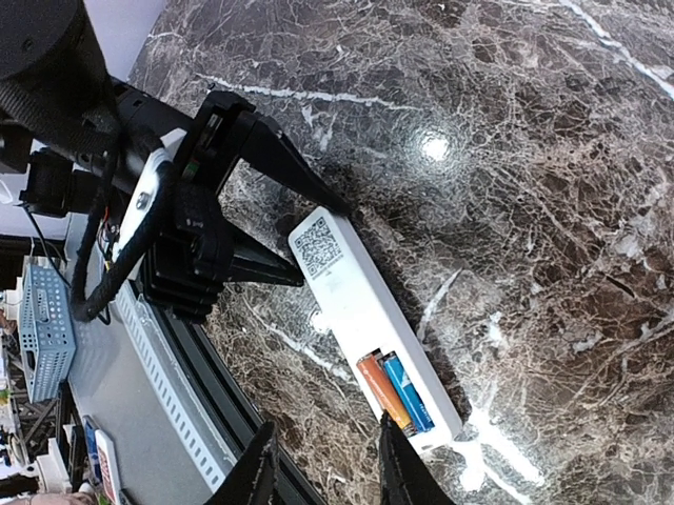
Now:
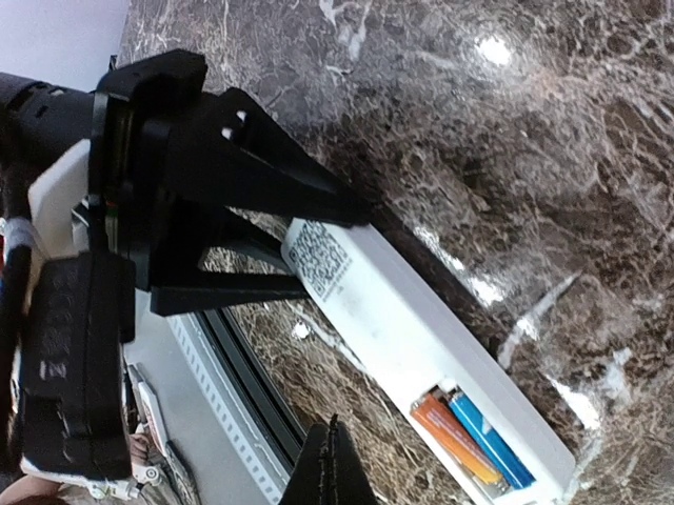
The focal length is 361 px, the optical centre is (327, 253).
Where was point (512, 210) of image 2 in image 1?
[418, 238]
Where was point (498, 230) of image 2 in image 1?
[410, 251]
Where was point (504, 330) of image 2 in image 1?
[419, 313]
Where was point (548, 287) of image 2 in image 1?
[442, 281]
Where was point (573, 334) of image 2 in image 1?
[462, 308]
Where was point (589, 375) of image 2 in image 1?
[477, 333]
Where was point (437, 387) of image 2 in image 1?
[379, 350]
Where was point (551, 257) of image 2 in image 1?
[442, 262]
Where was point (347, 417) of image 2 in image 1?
[309, 408]
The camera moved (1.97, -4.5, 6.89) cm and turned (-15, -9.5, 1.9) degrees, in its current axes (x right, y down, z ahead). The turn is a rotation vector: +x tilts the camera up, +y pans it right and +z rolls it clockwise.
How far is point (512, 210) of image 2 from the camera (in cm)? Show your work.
In image 1: (418, 238)
Lens distortion: too large to triangulate
Estimated depth ≈ 10.6 cm
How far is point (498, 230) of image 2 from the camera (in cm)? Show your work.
In image 1: (410, 251)
Lens distortion: too large to triangulate
Estimated depth ≈ 11.0 cm
